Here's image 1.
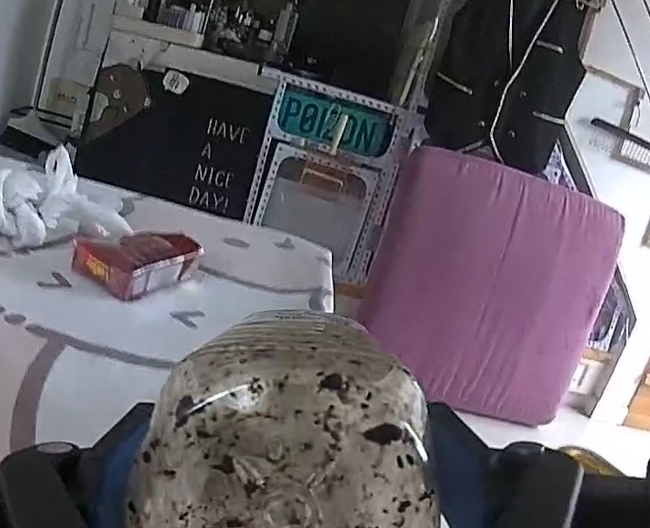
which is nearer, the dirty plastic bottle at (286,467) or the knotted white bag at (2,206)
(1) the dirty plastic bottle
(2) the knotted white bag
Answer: 1
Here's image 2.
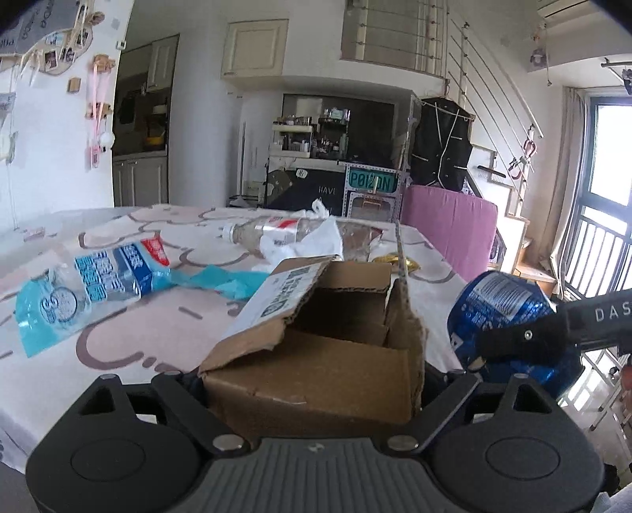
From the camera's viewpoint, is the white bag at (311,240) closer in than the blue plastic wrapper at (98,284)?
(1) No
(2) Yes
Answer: 1
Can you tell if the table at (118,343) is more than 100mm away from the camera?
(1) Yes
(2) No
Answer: 1
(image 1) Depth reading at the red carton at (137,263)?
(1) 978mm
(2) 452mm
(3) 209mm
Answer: 2
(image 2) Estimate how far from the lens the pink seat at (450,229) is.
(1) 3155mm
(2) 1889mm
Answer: 2
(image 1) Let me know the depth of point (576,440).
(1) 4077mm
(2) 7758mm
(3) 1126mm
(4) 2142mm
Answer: 4
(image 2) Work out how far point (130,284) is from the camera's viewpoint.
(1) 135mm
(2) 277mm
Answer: 2
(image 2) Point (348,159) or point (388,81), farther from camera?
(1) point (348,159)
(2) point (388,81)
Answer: 1
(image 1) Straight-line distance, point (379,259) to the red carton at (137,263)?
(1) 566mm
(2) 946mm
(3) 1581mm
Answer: 3
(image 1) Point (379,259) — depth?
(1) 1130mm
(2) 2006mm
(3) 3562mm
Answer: 2
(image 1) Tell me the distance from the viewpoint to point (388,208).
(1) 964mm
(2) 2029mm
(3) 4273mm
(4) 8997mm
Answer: 2
